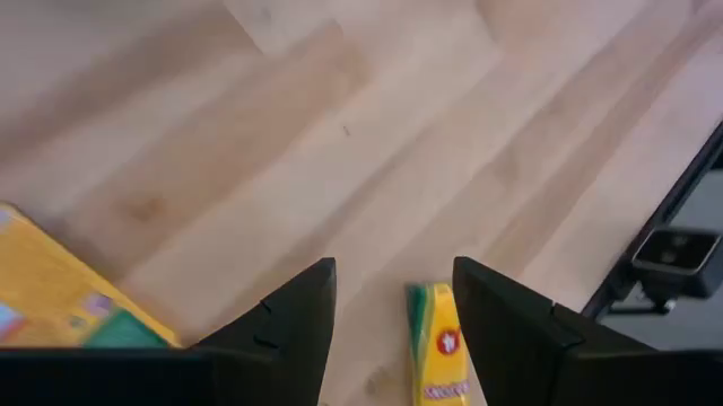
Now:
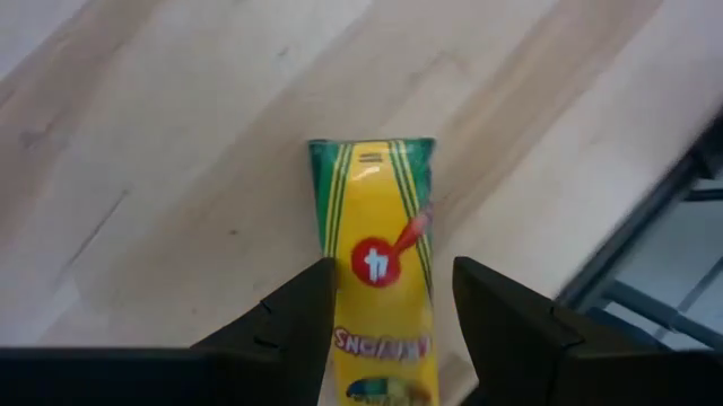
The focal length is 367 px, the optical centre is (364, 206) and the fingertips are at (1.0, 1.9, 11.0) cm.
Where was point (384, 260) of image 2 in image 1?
[452, 340]
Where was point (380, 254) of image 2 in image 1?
[450, 336]
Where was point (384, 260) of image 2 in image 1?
[452, 340]
